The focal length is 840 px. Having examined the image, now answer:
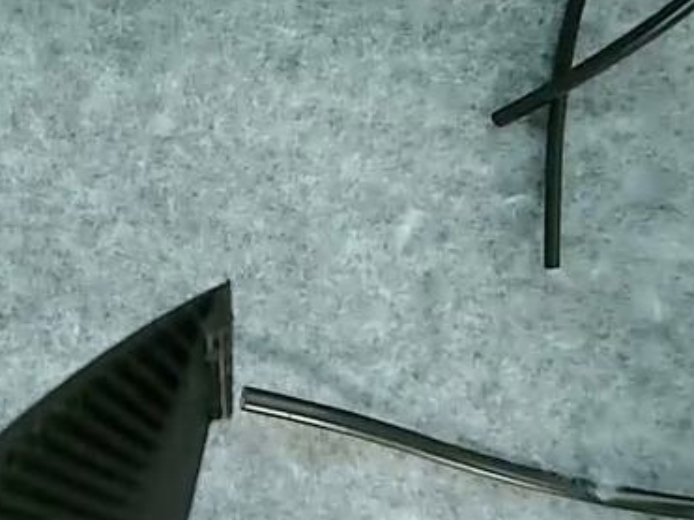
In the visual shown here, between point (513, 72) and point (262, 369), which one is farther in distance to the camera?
point (262, 369)

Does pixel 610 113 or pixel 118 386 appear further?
pixel 610 113

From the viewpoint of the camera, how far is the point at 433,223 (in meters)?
0.195

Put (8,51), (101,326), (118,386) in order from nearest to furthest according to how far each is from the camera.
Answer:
1. (118,386)
2. (8,51)
3. (101,326)

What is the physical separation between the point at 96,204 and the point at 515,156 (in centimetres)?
9.6

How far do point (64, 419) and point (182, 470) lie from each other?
18mm

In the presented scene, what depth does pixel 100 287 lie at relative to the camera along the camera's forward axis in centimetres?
19.9

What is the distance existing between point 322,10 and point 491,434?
0.109 meters

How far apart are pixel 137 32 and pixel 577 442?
14.2 cm

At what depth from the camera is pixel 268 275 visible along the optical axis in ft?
0.652

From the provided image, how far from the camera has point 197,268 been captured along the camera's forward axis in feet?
0.647

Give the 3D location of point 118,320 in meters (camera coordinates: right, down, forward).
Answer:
(-0.055, 0.015, 0.201)

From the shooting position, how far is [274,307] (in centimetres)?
20.1

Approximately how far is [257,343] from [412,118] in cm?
6.5

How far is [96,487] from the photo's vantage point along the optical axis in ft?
0.310

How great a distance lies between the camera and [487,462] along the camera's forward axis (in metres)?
0.213

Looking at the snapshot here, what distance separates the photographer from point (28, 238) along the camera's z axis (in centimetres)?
19.5

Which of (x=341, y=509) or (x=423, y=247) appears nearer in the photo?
(x=423, y=247)

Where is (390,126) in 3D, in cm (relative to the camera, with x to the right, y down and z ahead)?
(1.0, -3.0, 18.8)

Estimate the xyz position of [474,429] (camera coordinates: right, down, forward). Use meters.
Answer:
(0.030, 0.041, 0.213)

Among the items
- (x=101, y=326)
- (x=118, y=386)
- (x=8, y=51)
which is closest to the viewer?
(x=118, y=386)

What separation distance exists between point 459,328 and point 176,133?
3.15 inches

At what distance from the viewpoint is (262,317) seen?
0.662ft
